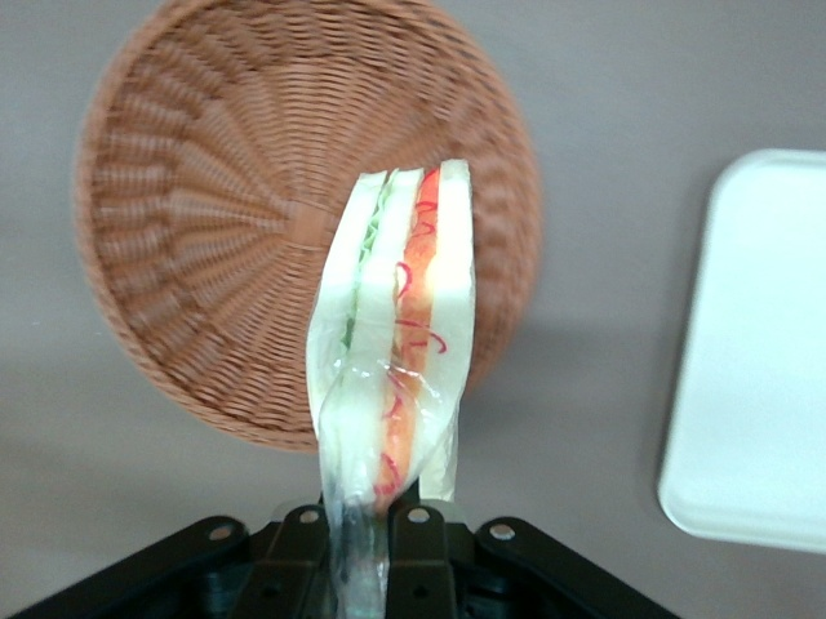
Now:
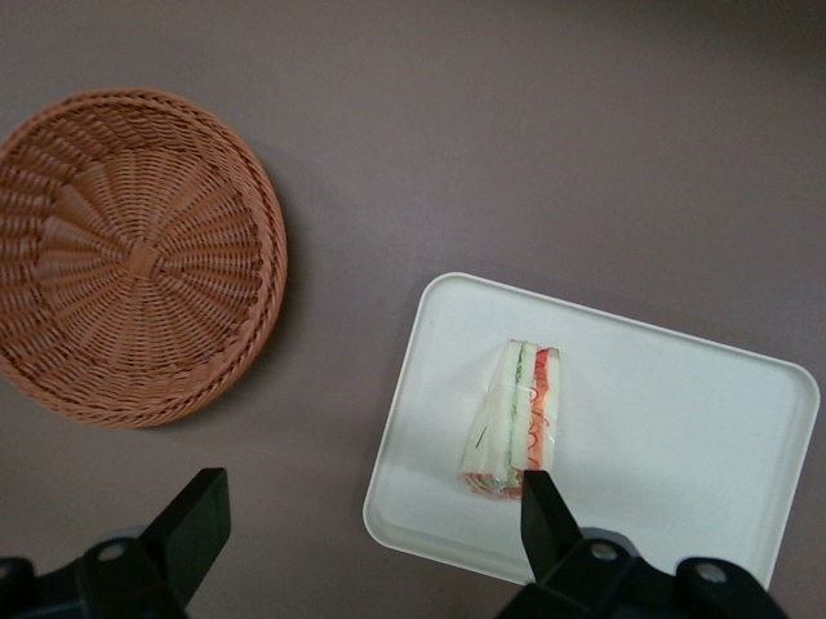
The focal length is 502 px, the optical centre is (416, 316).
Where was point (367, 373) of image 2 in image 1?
[637, 319]
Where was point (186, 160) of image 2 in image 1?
[339, 67]
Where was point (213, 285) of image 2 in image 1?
hidden
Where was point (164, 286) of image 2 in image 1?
hidden
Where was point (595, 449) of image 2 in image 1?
out of view
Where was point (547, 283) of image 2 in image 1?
out of view
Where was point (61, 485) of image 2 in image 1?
[271, 512]
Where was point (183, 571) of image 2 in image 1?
on the gripper
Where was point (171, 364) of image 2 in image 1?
hidden
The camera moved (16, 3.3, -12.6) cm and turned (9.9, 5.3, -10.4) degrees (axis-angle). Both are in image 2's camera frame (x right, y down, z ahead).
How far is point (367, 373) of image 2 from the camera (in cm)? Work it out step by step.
Same point in image 1: (637, 319)
Lens distortion: small
Corrected for the turn = (637, 319) rotated by (-9.9, -5.3, 10.4) degrees = (576, 440)
Shift in x = 576 − 367 = 209 px
Pixels from centre = 576 − 416 = 160 px
Depth = (focal length × move right − pixels from centre × move ahead) / shift = (502 × 16 − 160 × (-12.6)) / 209 = (8032 − (-2016)) / 209 = 10048 / 209 = 48.1 cm
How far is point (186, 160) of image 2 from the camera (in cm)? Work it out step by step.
Same point in image 1: (339, 67)
Lens distortion: small
Corrected for the turn = (339, 67) rotated by (-9.9, -5.3, 10.4) degrees = (334, 151)
Shift in x = 334 − 186 = 148 px
Pixels from centre = 334 − 416 = -82 px
Depth = (focal length × move right − pixels from centre × move ahead) / shift = (502 × 16 − (-82) × (-12.6)) / 148 = (8032 − 1033.2) / 148 = 6998.8 / 148 = 47.3 cm
